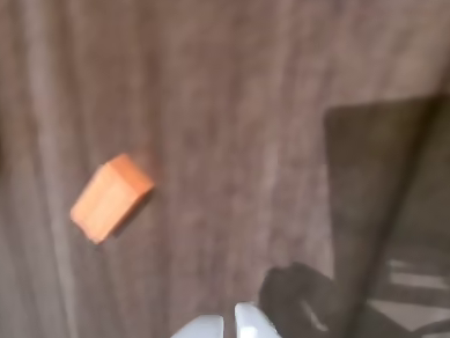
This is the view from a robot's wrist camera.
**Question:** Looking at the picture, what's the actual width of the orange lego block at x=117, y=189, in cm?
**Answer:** 1.9 centimetres

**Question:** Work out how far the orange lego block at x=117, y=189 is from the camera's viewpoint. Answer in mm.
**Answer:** 147 millimetres

